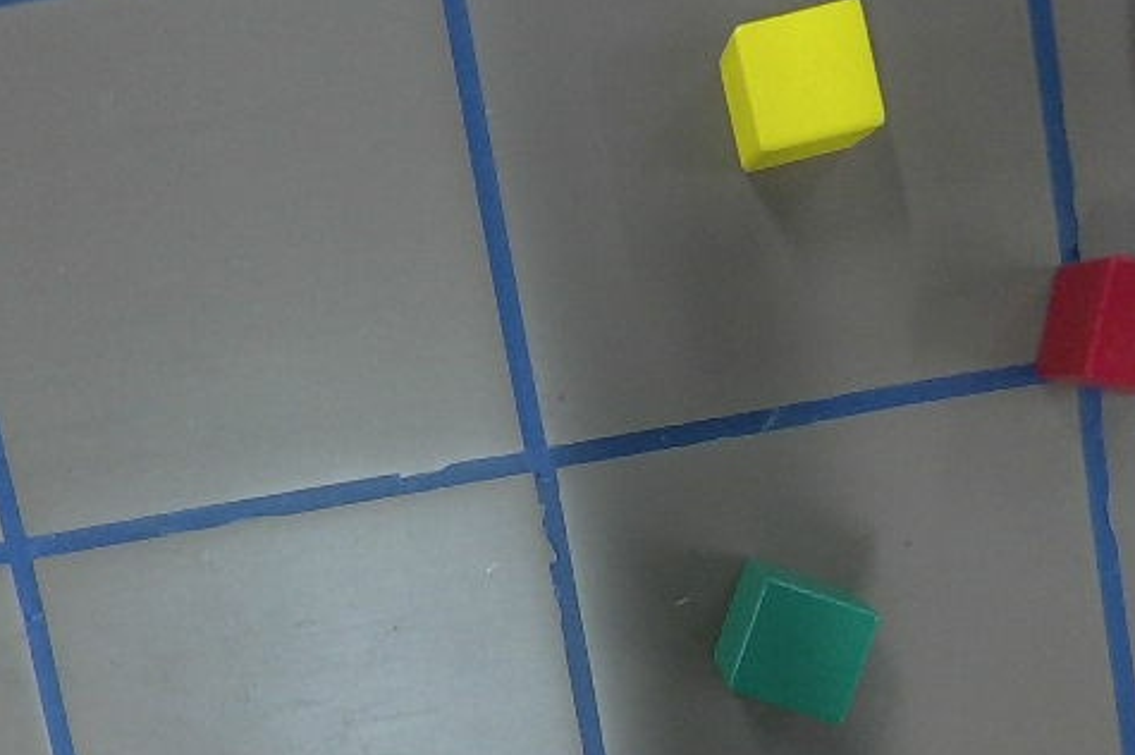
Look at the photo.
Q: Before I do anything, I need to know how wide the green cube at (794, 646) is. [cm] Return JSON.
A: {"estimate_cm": 5.8}
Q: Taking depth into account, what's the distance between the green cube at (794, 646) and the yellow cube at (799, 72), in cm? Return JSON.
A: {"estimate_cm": 22.4}
